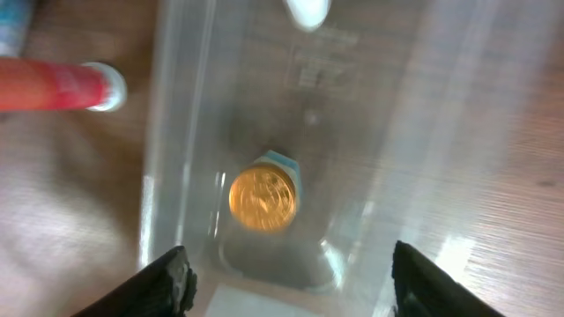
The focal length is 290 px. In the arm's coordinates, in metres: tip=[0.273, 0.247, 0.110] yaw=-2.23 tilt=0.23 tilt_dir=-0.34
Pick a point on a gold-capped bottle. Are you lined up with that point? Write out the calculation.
Gold-capped bottle: at (262, 198)
Where the gripper would land: (289, 191)
Error right in the image ≈ -0.016 m
Error up in the image ≈ -0.004 m
Image right, in the arm's axes = (cos(yaw), sin(yaw)) = (cos(-2.23), sin(-2.23)) = (-0.612, -0.790)
Image up, in the arm's axes = (-sin(yaw), cos(yaw)) = (0.790, -0.612)
Move = error right · image right + error up · image up = -0.016 · (-0.612, -0.790) + (-0.004) · (0.790, -0.612) = (0.007, 0.015) m
New position = tip + move = (0.273, 0.247) + (0.007, 0.015) = (0.280, 0.262) m
Distance to move = √(0.007² + 0.015²) = 0.017 m
Lined up (within 0.02 m)? 0.017 < 0.02, so yes
